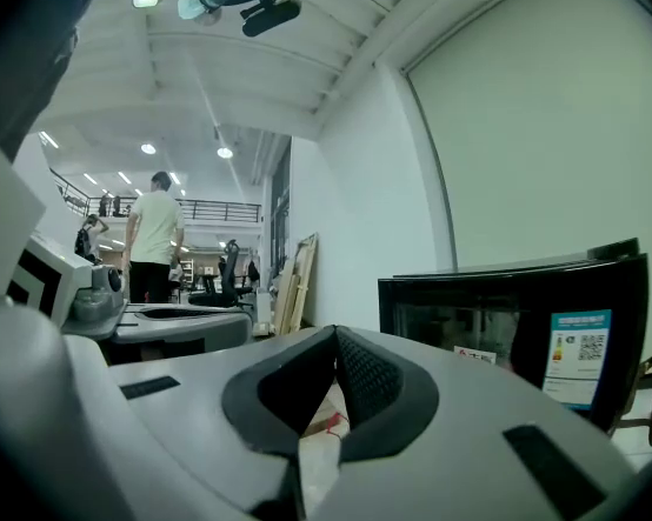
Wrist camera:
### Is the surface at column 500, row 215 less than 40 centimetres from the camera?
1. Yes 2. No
2. No

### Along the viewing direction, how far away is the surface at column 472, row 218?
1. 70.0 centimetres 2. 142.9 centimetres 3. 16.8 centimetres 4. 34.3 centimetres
1. 70.0 centimetres

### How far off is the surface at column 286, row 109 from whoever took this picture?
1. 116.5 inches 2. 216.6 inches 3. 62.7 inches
3. 62.7 inches

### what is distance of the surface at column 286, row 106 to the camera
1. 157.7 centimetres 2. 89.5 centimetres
1. 157.7 centimetres

